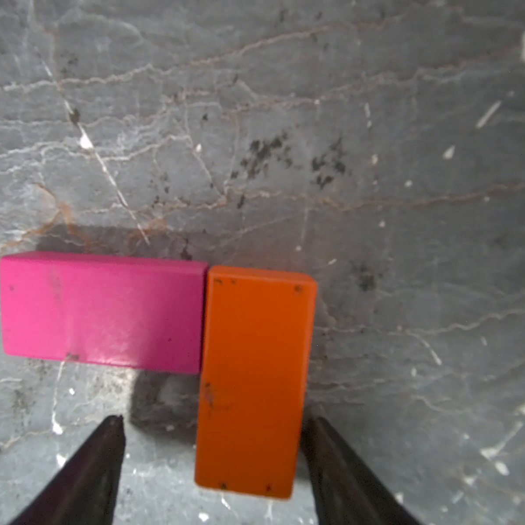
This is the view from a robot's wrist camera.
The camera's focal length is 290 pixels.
How far away from the viewer does the orange block sit?
(A) 78 mm
(B) 125 mm
(C) 199 mm
(D) 317 mm
(A) 78 mm
Estimate the physical length of the orange block from the picture.
(A) 61 mm
(B) 32 mm
(A) 61 mm
Ignore everything else; how wide is the orange block?
(A) 29 mm
(B) 15 mm
(C) 55 mm
(A) 29 mm
